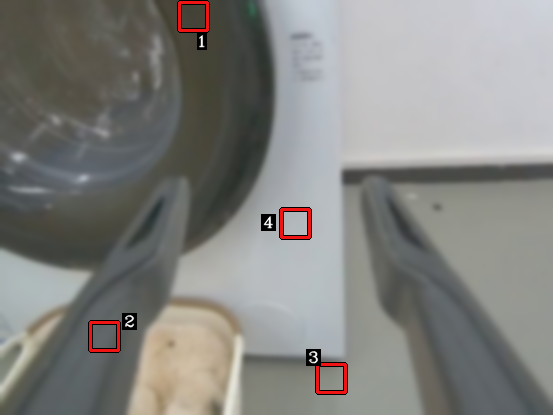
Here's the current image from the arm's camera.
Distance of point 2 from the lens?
7.0 cm
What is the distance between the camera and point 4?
52.1 cm
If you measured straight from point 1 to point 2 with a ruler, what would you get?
35.6 cm
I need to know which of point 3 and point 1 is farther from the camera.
point 3
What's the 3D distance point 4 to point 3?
27.9 cm
